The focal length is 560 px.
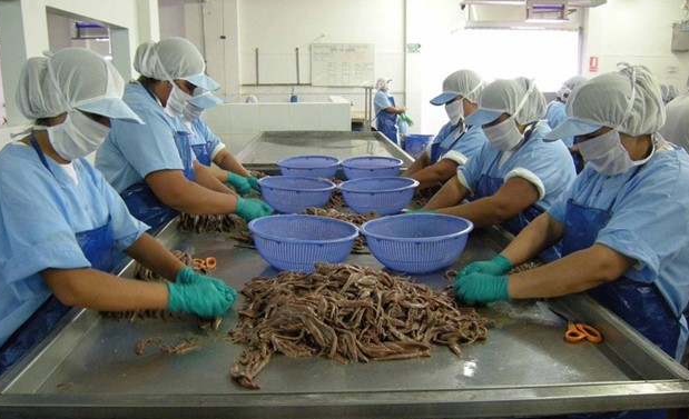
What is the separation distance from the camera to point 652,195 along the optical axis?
1889 mm

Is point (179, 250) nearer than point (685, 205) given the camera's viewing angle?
No

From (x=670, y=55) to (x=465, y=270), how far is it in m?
12.3

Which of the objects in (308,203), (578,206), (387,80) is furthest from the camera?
(387,80)

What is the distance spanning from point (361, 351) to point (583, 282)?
807mm

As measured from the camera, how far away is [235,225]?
299cm

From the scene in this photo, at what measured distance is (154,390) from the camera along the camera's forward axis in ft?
4.67

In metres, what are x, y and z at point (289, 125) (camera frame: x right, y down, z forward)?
(-0.67, -1.04, 6.91)

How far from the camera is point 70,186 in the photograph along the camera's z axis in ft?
5.87

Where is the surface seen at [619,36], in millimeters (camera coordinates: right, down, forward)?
(5751, -3632, 11818)

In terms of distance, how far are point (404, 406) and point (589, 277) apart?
89 centimetres

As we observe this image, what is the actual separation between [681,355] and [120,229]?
2.13m

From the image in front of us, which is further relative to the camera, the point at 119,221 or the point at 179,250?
the point at 179,250

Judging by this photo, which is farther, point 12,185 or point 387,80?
point 387,80

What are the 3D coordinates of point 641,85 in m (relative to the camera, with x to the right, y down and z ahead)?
(1.05, -0.44, 2.00)

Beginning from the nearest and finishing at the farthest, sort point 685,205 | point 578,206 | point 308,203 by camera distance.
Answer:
point 685,205
point 578,206
point 308,203

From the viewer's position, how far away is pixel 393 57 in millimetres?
11365

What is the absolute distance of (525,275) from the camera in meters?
1.93

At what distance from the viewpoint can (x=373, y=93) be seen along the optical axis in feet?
36.2

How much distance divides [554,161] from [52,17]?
26.1 ft

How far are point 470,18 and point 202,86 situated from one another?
371 inches

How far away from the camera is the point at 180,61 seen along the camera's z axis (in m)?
2.82

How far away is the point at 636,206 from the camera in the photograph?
189 centimetres
